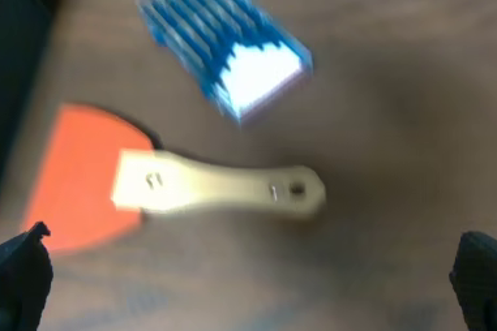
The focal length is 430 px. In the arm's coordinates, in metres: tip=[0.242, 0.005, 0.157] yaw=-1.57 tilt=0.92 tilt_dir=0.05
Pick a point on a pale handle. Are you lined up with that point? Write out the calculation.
Pale handle: at (166, 184)
Spot straight below the gripper: (267, 311)
Gap right in the image ≈ -0.061 m
Gap up in the image ≈ 0.070 m
Image right, in the arm's axes = (cos(yaw), sin(yaw)) = (cos(-1.57), sin(-1.57)) = (0.001, -1.000)
Image up, in the arm's axes = (-sin(yaw), cos(yaw)) = (1.000, 0.001)
Move = gap right × image right + gap up × image up = -0.061 × (0.001, -1.000) + 0.070 × (1.000, 0.001) = (0.070, 0.061) m
Goal = tip + move = (0.242, 0.005) + (0.070, 0.061) = (0.312, 0.066) m
Length of the move = √(0.070² + 0.061²) = 0.093 m
Lined up (within 0.02 m)? 0.093 ≥ 0.02, so no
